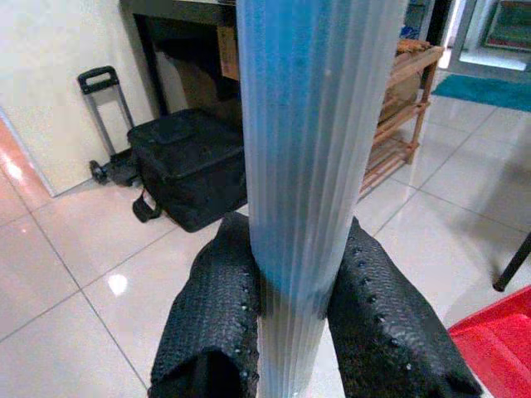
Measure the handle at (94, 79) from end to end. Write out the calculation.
True span ≈ 13.4 cm
Edges: (79, 85), (115, 73)
Span in pixels = sqrt((115 - 79)^2 + (85 - 73)^2) = 38 px
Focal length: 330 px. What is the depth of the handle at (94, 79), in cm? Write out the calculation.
Distance from the camera = focal length * true span / span in pixels = 330 * 13.4 / 38 = 116.4 cm
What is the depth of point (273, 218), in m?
0.06
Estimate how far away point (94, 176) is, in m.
1.30
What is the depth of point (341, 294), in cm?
7.5
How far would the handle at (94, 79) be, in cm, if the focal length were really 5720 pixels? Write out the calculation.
Distance from the camera = focal length * true span / span in pixels = 5720 * 13.4 / 38 = 2017.1 cm
